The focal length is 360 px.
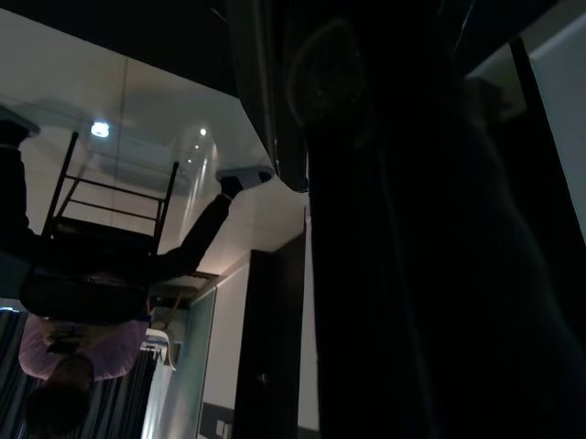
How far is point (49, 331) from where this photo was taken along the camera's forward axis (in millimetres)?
1288

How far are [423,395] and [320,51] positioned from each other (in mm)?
71

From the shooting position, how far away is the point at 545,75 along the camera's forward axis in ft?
2.808

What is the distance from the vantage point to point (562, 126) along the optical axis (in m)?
0.806

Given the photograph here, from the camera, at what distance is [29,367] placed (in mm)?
1294

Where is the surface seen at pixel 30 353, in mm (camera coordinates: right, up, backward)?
(-961, -462, -1304)

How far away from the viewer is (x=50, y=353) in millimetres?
1275

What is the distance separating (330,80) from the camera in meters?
0.080

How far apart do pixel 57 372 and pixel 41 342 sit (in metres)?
0.204

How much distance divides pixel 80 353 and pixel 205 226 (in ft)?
2.098

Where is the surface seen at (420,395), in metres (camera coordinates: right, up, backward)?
(0.021, -0.028, -0.061)

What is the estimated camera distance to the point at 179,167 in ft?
5.094

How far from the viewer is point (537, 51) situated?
34.56 inches

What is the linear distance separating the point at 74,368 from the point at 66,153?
776 mm

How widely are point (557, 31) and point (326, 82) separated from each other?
3.483 feet

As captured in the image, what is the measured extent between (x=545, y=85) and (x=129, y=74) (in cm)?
111.7

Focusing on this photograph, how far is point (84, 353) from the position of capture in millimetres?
1283

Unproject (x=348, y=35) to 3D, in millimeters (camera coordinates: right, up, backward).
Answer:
(11, 40, -75)
